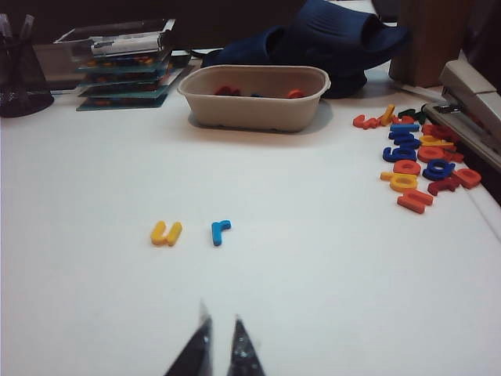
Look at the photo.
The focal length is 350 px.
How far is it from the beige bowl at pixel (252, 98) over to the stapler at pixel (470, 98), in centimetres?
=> Roughly 23.1cm in a straight line.
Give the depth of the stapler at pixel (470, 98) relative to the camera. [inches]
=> The depth is 14.8in.
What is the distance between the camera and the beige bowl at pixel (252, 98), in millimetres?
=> It's 407mm away.
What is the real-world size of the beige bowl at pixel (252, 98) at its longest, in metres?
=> Probably 0.164m.
